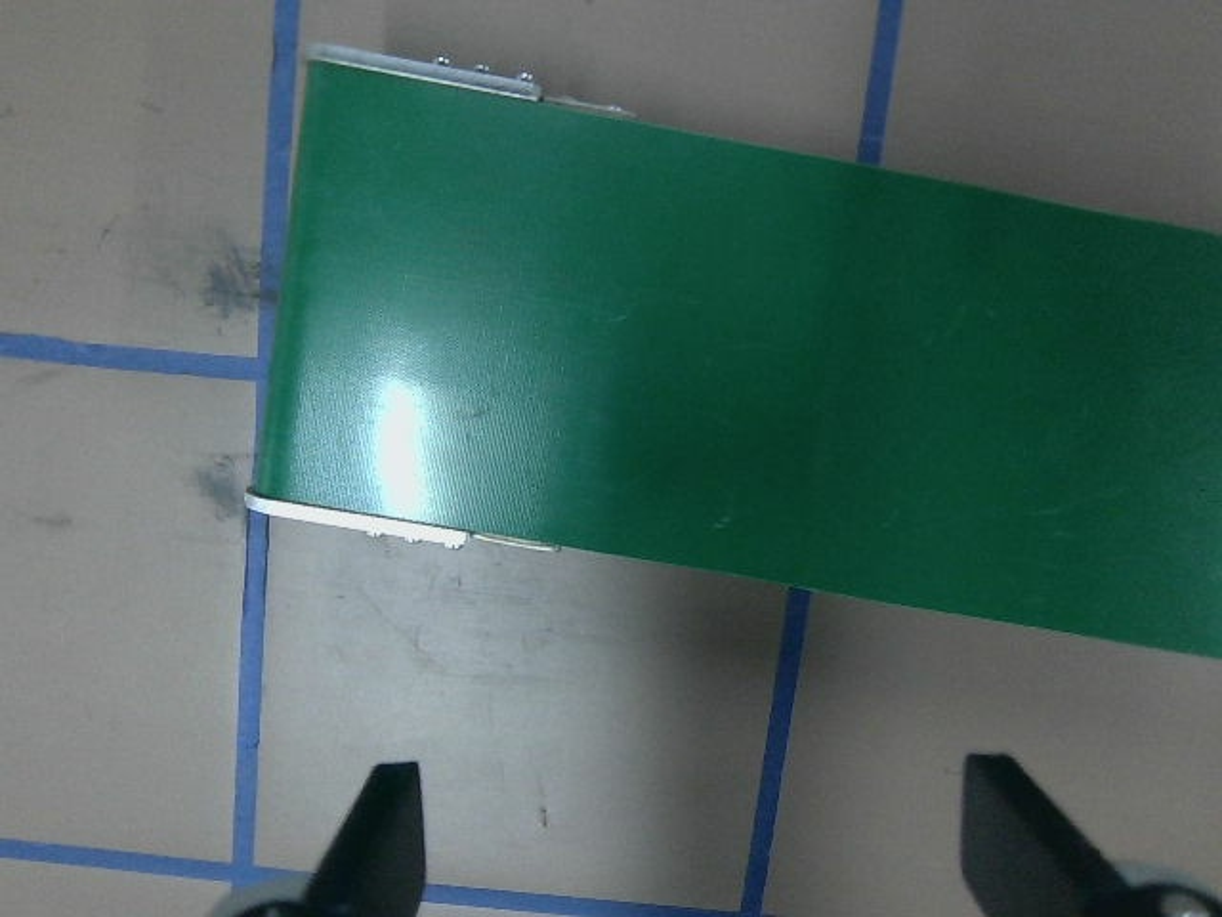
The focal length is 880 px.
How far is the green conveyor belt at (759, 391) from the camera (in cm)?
30.9
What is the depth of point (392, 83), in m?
0.29
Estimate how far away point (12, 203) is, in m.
0.37
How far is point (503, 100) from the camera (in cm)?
29.6
